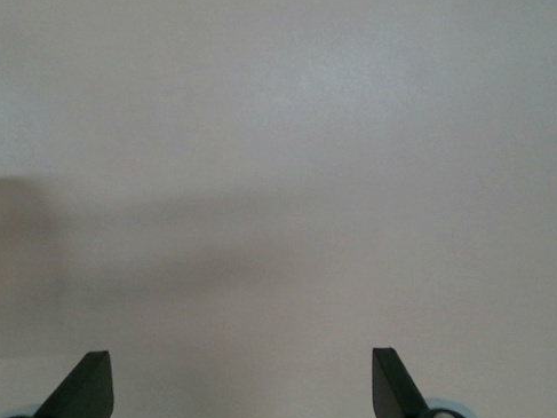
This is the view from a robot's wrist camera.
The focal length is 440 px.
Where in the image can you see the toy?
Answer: I don't see the toy anywhere in the frame.
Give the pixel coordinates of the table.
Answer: column 303, row 92
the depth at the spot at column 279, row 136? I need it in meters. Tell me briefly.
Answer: Roughly 0.586 m from the viewpoint.
